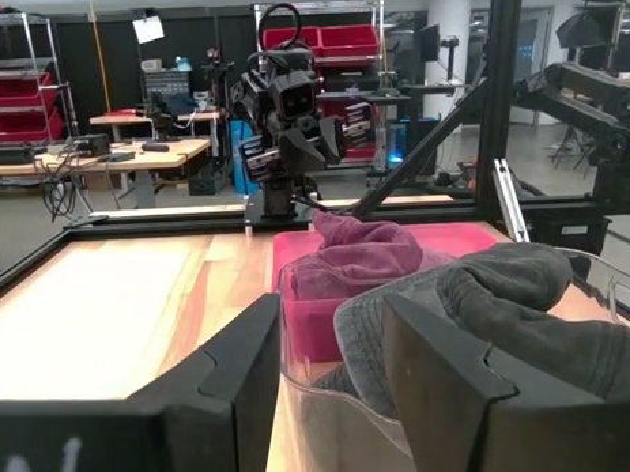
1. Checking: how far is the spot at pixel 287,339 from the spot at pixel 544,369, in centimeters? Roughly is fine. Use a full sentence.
A string stretched from the spot at pixel 287,339 to the spot at pixel 544,369 would measure 20 cm.
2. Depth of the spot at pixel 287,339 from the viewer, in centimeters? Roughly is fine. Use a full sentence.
From the viewpoint of this photo, the spot at pixel 287,339 is 38 cm away.
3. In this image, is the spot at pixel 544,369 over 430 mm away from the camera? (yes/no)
no
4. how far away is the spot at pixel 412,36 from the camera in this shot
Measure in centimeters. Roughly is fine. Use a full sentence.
The estimated depth of the spot at pixel 412,36 from the camera is 419 cm.
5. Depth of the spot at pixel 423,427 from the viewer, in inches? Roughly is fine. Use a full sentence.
From where the picture was taken, the spot at pixel 423,427 is about 3 in away.
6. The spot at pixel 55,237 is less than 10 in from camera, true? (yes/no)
no
